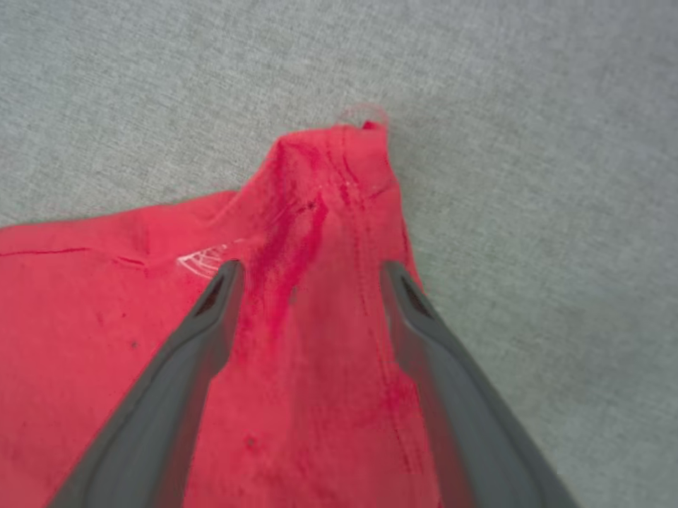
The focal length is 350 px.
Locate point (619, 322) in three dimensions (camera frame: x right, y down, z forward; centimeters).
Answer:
(10.6, 2.6, 13.9)

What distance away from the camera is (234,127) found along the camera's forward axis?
126mm

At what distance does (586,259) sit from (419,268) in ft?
0.205

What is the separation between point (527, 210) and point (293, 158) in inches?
3.47

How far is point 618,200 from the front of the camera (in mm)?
135

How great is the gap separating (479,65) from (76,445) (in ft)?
0.712

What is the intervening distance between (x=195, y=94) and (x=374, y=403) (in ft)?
0.446

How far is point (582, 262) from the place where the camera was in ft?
0.445

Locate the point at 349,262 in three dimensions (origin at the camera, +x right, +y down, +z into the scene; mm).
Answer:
(3, 3, 126)

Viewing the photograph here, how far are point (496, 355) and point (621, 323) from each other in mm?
49

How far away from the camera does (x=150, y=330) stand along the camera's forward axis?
129 mm

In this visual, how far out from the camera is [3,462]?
0.426 feet

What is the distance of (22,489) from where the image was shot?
131 mm

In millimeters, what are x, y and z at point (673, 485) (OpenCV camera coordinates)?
(141, 97, 148)

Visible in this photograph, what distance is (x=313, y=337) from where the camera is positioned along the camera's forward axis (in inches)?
5.10

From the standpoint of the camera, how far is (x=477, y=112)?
0.130m

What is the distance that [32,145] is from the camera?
12.3cm
